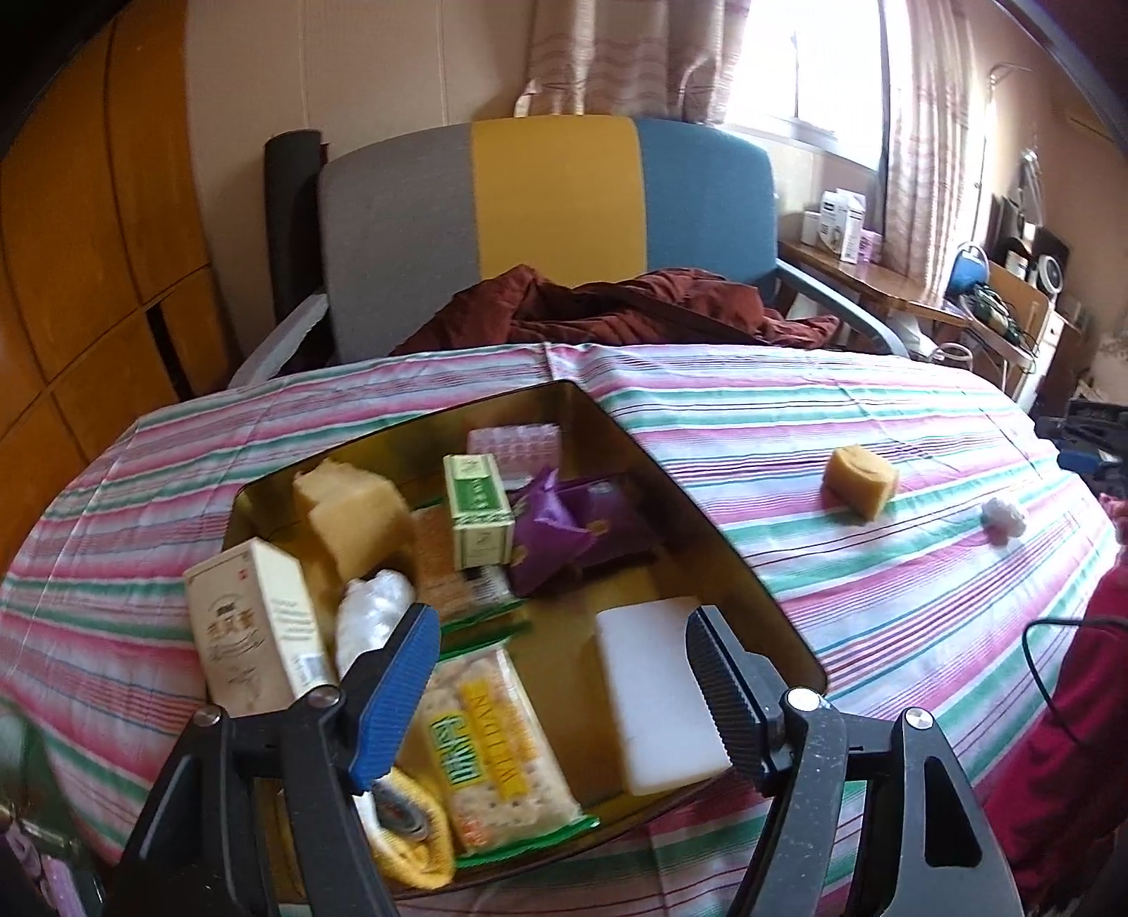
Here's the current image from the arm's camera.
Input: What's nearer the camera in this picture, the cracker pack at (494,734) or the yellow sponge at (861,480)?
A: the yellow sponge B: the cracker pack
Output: B
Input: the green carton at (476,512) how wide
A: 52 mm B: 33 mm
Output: B
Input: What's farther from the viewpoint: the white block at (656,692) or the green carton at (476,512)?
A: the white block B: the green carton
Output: B
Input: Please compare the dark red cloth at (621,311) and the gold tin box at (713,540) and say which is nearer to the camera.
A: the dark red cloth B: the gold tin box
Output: B
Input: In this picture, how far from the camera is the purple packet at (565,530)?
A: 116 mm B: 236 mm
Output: B
